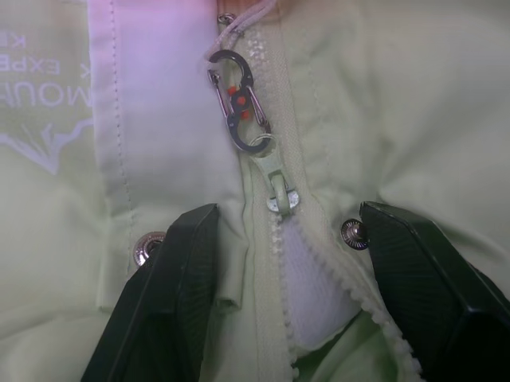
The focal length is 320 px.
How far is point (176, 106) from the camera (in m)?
0.10
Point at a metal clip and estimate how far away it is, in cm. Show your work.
Pixel: (245, 99)
Opposite edges: (221, 108), (255, 95)
Size in pixels = sqrt((255 - 221)**2 + (108 - 95)**2) = 36 px
True size ~ 1.2 cm
Distance = focal length * true size / size in pixels = 320 * 1.2 / 36 = 10.7 cm
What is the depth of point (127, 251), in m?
0.09
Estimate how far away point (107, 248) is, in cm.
9.4
